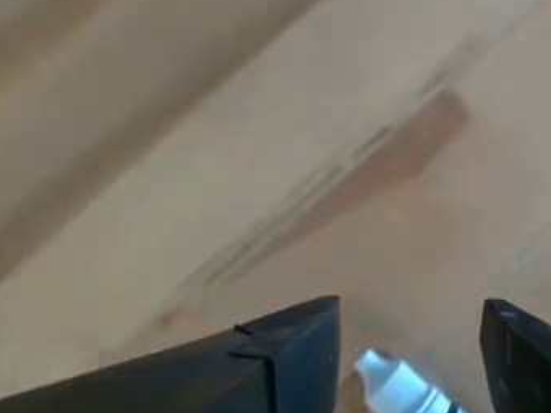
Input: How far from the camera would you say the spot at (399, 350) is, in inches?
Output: 5.6 in.
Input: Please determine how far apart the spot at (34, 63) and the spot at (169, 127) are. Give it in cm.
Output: 4.6 cm.
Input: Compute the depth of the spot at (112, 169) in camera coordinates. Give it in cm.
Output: 16.4 cm.
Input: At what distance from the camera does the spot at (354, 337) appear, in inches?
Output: 5.7 in.
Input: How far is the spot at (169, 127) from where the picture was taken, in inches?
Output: 6.4 in.
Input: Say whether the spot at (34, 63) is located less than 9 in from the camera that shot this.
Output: Yes.
